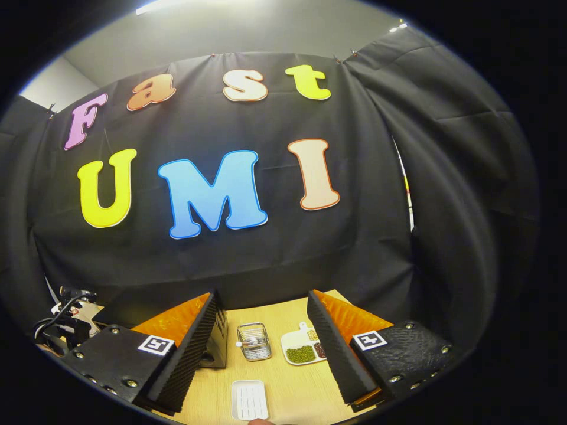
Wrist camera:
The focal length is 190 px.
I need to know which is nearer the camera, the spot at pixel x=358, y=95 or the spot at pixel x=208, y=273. The spot at pixel x=208, y=273.
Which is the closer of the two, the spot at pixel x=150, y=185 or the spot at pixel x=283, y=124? The spot at pixel x=150, y=185.
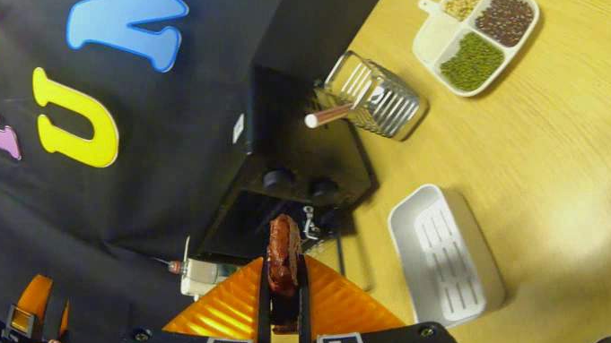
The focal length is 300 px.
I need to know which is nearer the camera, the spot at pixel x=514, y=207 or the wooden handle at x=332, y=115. The spot at pixel x=514, y=207.
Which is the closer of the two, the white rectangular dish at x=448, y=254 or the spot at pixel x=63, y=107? The white rectangular dish at x=448, y=254.
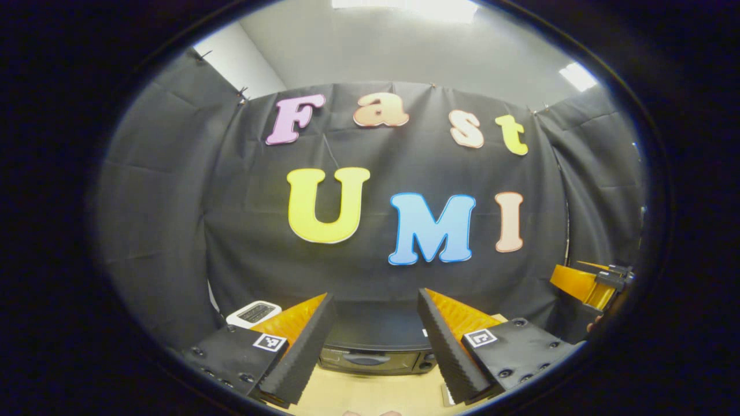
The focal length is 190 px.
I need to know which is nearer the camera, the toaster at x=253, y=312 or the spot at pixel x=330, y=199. The toaster at x=253, y=312.
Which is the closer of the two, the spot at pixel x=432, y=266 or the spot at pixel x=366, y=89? The spot at pixel x=432, y=266.
